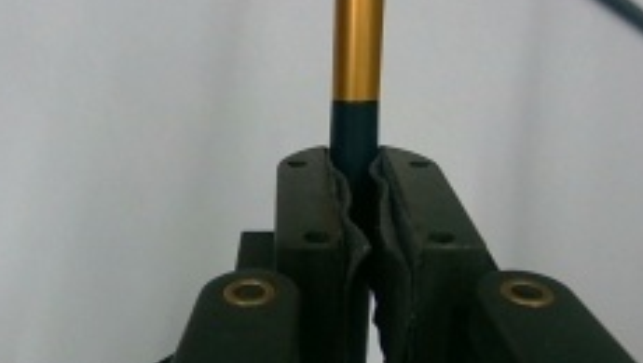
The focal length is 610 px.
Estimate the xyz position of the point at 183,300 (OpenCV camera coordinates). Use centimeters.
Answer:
(-4.7, 4.1, 20.4)

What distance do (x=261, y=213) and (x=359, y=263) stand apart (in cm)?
12.1

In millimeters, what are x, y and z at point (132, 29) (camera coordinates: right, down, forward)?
(-74, -59, 241)

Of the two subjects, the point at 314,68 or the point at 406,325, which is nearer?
the point at 406,325

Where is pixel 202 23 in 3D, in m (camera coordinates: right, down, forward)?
(-0.047, -0.061, 0.241)

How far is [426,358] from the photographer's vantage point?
0.275 feet

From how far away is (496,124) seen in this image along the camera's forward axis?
0.23 m

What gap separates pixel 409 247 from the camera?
0.09m

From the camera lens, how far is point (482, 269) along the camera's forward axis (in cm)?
8.2

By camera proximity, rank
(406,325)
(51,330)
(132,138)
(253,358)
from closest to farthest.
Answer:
1. (253,358)
2. (406,325)
3. (51,330)
4. (132,138)

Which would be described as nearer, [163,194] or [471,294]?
[471,294]

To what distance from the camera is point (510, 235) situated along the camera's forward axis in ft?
0.69

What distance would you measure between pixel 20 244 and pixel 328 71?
0.421 feet

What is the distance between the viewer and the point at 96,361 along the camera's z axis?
0.20 meters

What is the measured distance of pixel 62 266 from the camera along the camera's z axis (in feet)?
0.68

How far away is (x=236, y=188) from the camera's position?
0.22 meters

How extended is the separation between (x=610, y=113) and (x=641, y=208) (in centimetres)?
3.7

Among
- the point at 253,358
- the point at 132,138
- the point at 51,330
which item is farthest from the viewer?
the point at 132,138

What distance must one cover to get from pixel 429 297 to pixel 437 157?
144 mm

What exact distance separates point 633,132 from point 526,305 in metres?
0.18

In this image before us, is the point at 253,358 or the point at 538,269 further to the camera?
the point at 538,269

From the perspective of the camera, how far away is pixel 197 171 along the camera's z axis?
0.722 ft

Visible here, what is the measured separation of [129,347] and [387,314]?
0.13 meters
